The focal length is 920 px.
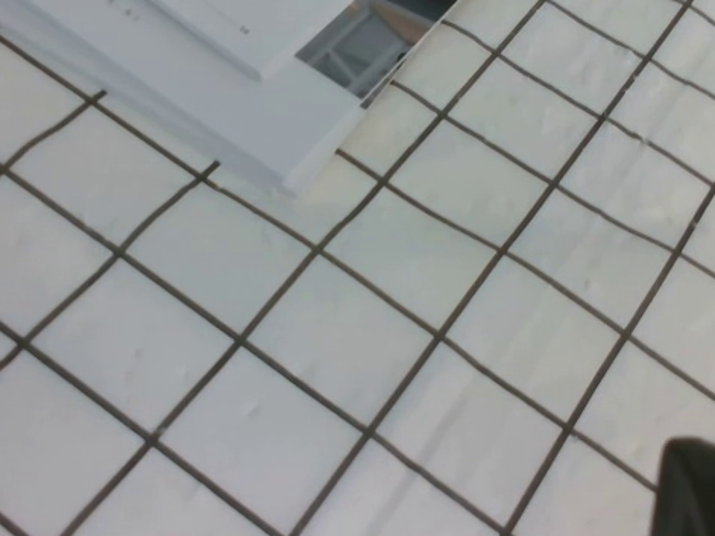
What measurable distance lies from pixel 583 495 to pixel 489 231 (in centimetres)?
9.2

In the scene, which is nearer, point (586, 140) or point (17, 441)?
point (17, 441)

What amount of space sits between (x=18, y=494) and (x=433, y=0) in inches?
9.14

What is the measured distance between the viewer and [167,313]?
28.1 cm

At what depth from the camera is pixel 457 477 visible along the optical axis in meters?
0.271

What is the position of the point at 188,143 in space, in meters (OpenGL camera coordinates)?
(-0.057, 0.042, -0.311)

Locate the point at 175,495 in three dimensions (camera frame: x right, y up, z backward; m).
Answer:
(-0.050, -0.063, -0.256)

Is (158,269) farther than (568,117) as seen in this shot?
No

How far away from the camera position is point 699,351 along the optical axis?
0.305 metres

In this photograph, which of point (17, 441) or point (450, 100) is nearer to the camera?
point (17, 441)

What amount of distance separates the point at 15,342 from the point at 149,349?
3.8 cm

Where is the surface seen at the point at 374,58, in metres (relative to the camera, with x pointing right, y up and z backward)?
(0.006, 0.078, -0.340)

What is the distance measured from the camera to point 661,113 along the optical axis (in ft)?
1.170

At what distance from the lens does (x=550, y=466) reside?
0.277 meters

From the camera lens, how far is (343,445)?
27.0 cm

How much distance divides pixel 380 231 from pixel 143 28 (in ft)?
0.367

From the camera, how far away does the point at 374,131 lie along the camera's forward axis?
1.078ft

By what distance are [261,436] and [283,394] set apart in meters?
0.014

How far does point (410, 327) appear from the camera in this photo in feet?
0.957

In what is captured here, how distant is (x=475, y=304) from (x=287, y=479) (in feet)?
0.276

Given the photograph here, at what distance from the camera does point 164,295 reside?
283 mm
